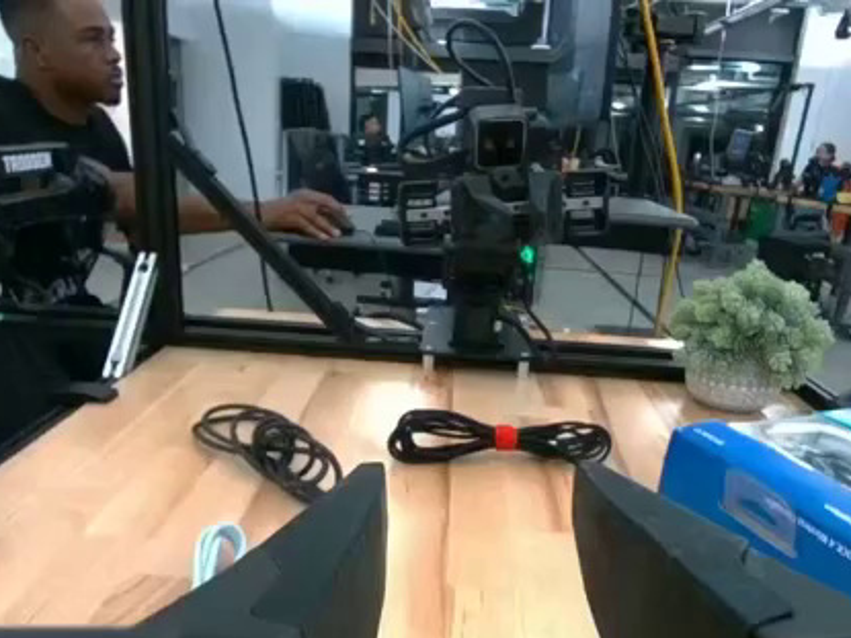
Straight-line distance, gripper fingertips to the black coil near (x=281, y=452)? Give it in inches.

It's 16.2 inches.

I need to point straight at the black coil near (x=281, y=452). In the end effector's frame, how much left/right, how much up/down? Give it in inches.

Go 4.8 inches left and 6.9 inches down.

